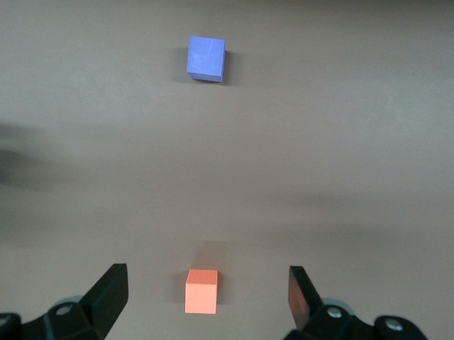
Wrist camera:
Query: find the forward offset of the orange block at column 202, row 291 from the fingertips along the gripper's axis
Give it in mm. Digits only.
Result: 347
Query: Sideways distance, fingertips to the orange block at column 202, row 291 in mm? Digits only. Use signs: + is right.
Result: -37
Query: Estimate how much forward motion is left before the fingertips draw even with the purple block at column 206, row 59. Give it in mm. Digits only.
Result: 326
Query: Lining up with the purple block at column 206, row 59 — what's the left/right and up/down move for the gripper in mm? Digits only. Count right and up as positive.
Result: (-23, 213)
